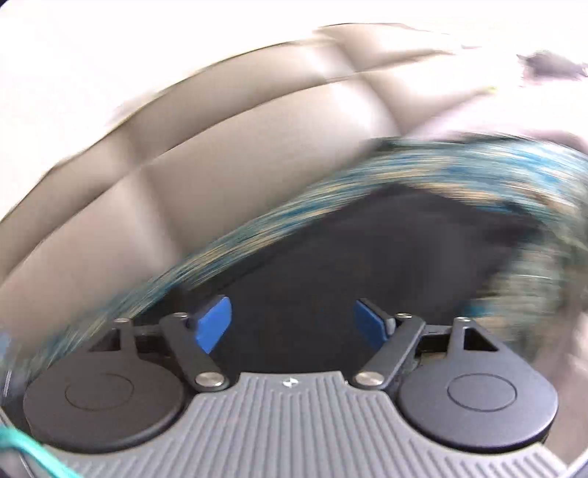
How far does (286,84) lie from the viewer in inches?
25.83

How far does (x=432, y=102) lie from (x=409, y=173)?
0.60m

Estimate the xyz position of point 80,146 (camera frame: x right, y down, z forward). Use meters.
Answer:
(-0.542, -0.226, 0.523)

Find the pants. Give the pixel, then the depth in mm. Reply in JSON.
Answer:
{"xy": [367, 257], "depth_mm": 233}

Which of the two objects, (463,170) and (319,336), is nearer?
(319,336)

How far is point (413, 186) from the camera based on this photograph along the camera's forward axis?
317 mm

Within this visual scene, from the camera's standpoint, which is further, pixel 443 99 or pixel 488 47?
pixel 488 47

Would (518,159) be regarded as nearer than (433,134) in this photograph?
Yes

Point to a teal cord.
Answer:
[29,452]

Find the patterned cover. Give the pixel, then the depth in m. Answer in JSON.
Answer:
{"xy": [441, 169], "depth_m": 0.337}

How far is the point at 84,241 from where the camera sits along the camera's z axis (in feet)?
1.63

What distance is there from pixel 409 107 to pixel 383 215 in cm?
63.7

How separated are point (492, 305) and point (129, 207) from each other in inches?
25.68

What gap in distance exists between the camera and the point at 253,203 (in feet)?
1.95

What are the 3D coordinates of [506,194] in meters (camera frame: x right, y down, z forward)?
(0.226, -0.042, 0.221)

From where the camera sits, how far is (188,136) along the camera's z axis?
60.1 cm

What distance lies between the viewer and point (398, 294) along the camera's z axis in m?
0.18

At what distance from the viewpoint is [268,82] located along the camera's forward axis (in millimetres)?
641

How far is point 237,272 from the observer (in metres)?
0.29

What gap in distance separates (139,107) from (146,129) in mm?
70
